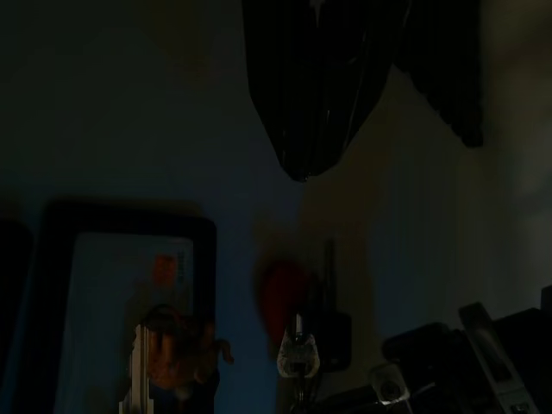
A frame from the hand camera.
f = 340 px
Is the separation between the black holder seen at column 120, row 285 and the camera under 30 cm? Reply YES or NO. YES
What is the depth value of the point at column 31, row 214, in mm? ~132 mm
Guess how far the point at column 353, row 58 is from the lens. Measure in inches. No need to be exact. ~3 in
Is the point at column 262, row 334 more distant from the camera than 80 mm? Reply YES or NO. YES
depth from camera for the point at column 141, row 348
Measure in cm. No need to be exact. ~14 cm
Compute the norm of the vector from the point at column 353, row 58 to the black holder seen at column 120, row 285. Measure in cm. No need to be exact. ~13 cm
